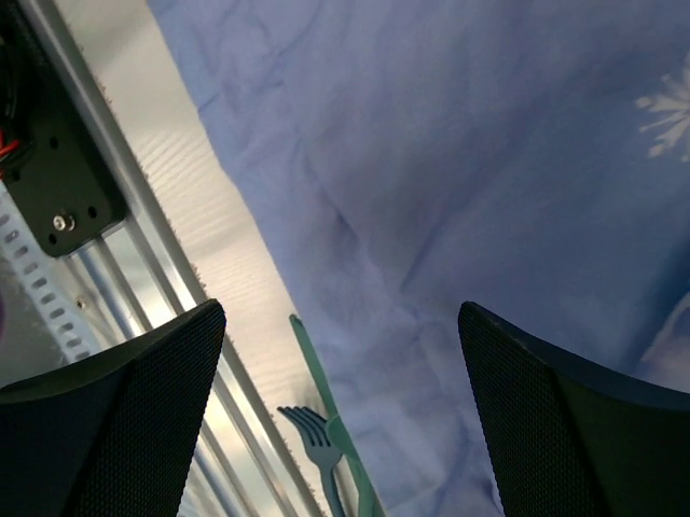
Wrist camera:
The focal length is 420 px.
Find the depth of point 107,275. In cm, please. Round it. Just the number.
25

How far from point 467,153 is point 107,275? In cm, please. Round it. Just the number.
21

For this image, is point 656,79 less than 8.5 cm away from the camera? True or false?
false

